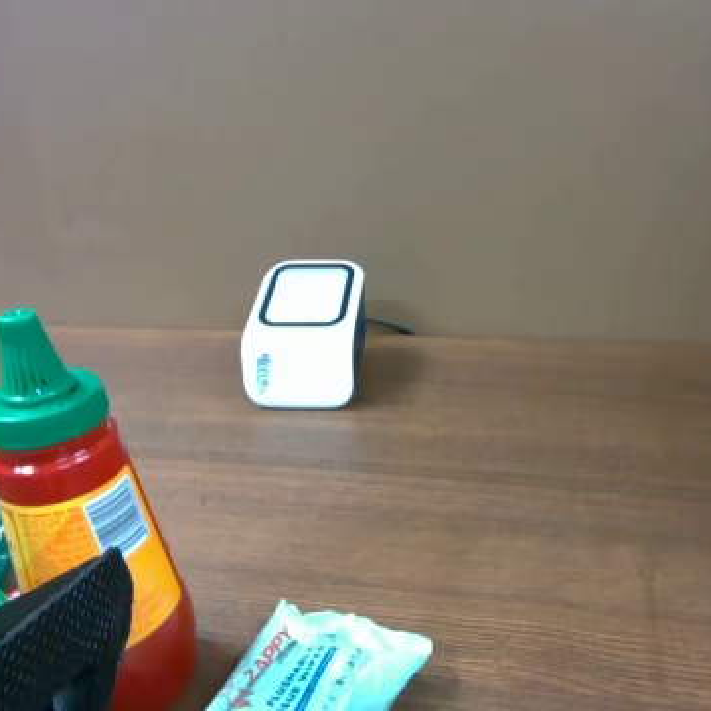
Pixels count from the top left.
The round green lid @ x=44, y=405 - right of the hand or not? no
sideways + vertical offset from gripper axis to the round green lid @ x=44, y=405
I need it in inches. left: 5.4 inches, down: 1.4 inches
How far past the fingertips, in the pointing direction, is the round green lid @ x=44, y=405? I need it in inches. around 4.7 inches
